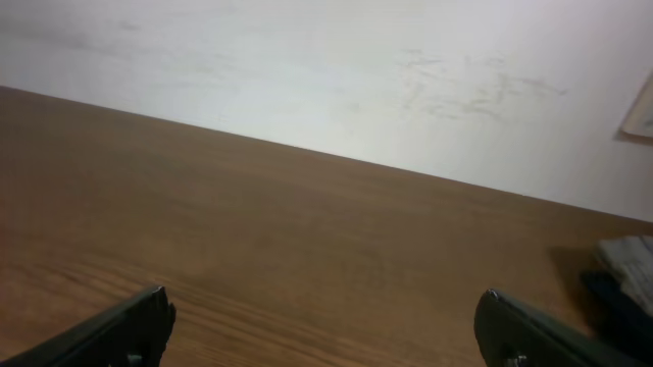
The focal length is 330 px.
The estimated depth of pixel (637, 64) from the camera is 482 mm.
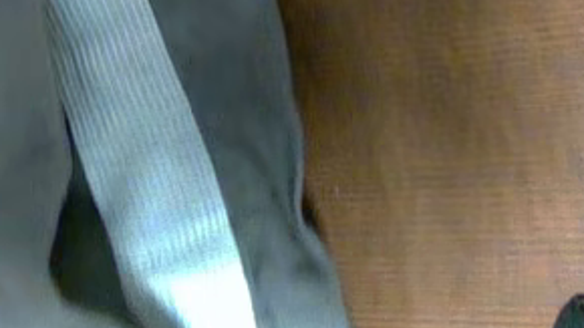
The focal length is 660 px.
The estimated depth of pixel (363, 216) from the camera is 145 mm.
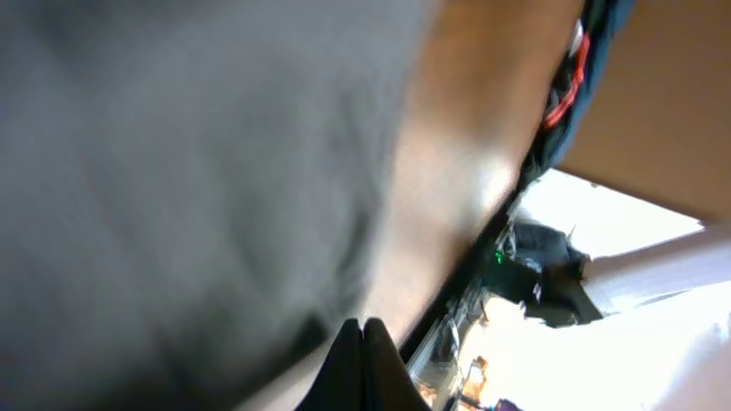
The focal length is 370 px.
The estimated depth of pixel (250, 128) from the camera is 102 mm.
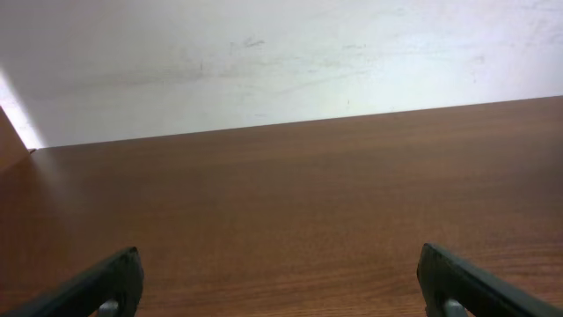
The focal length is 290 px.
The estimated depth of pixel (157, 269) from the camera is 314 mm.
